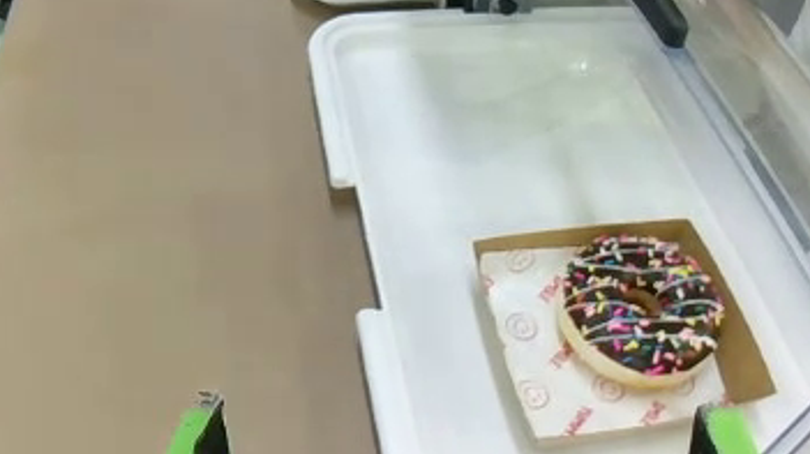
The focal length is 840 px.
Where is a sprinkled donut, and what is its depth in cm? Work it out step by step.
Position in the image: (645, 312)
Opposite edges: (580, 252), (696, 368)
Size in the image = √((696 - 580)² + (368 - 252)²) = 164 px
Actual size ≈ 9.2 cm
Depth = focal length × actual size / size in the image = 840 × 9.2 / 164 = 47.1 cm
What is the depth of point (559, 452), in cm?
41.5
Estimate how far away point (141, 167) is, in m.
0.545
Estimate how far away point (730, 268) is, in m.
0.501
